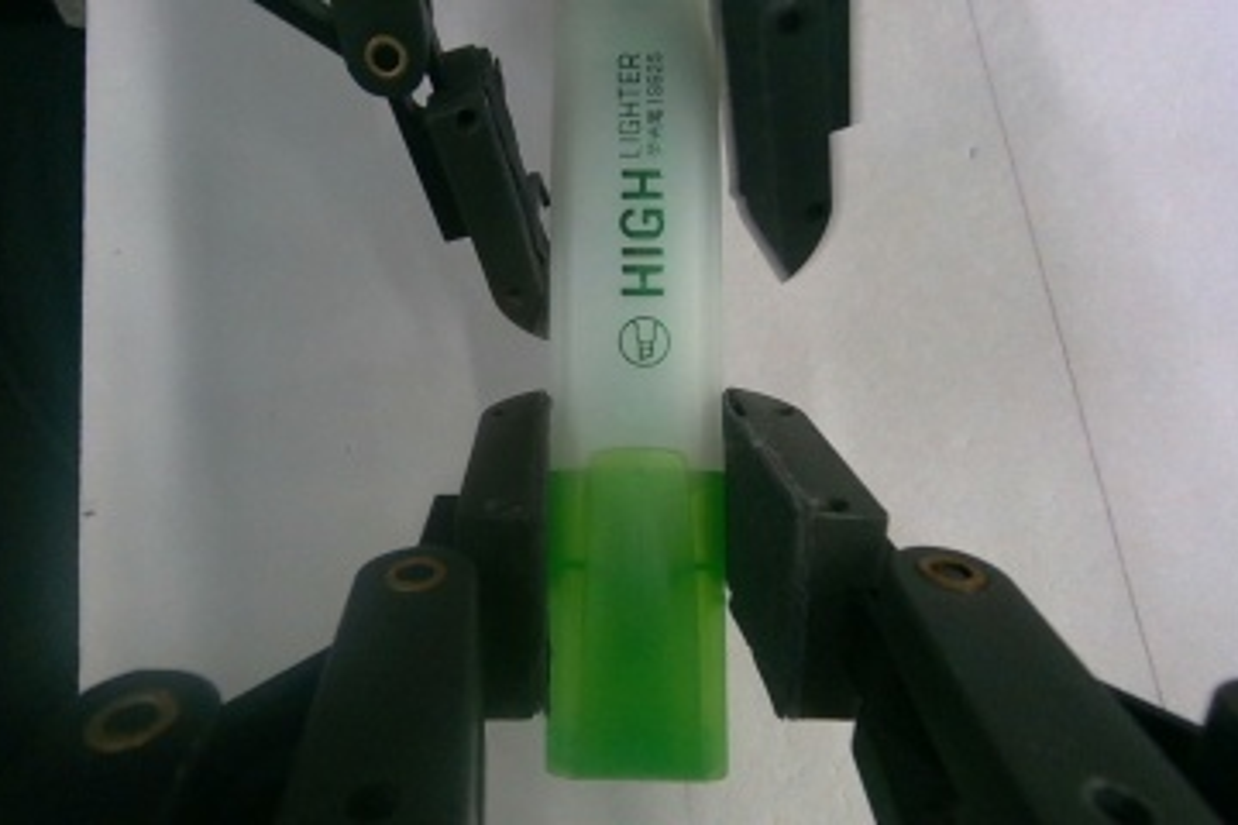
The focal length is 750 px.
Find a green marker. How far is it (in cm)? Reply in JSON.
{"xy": [637, 696], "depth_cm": 7.8}
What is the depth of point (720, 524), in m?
0.085
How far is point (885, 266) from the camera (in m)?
0.158
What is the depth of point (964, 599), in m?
0.063
